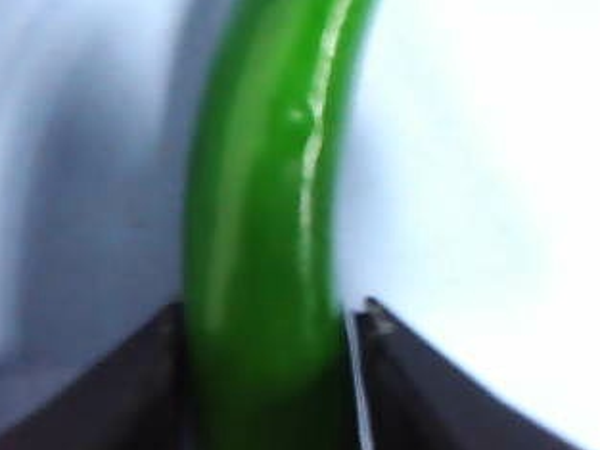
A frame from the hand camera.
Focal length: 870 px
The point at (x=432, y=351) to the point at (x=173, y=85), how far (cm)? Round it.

6 centimetres

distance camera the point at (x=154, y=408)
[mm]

113 millimetres

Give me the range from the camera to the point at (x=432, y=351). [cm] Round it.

12 centimetres

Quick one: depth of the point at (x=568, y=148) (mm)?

185 millimetres

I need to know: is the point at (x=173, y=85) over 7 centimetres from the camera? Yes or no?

yes

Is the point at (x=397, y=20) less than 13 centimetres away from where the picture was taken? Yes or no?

no

